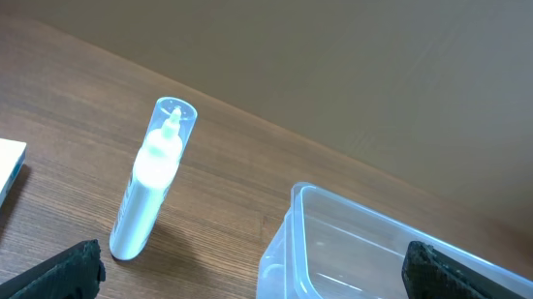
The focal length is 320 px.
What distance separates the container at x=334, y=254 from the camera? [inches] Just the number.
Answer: 12.3
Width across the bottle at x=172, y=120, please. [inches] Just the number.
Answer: 1.1
